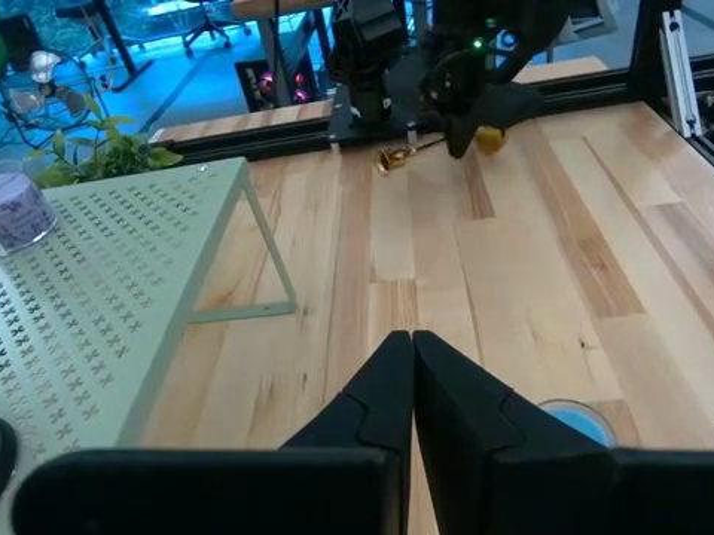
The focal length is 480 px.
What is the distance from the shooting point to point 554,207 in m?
0.51

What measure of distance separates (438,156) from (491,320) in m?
0.30

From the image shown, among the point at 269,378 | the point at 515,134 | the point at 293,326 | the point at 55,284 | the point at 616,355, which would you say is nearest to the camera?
the point at 55,284

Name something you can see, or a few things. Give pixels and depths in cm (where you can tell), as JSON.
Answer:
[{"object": "green stand", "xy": [113, 327], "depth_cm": 24.7}, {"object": "blue cup", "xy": [573, 424]}]

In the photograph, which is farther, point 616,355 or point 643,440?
point 616,355

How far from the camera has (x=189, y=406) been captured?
40.0cm

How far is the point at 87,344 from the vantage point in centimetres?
24.1

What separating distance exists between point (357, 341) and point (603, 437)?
0.671 feet

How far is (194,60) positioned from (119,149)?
4061mm

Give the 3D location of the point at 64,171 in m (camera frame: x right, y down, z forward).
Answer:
(-0.290, -0.095, 0.484)

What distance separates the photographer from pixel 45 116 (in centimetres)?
349.8

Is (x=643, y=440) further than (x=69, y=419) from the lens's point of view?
Yes

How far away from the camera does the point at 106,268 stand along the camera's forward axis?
0.952ft

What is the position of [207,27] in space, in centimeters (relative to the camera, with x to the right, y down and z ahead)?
(-126.7, -204.3, 413.1)

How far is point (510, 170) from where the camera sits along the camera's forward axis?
0.58 metres

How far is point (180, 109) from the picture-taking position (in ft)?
10.53

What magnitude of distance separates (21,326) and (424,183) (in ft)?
1.46

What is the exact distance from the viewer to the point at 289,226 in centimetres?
57.7
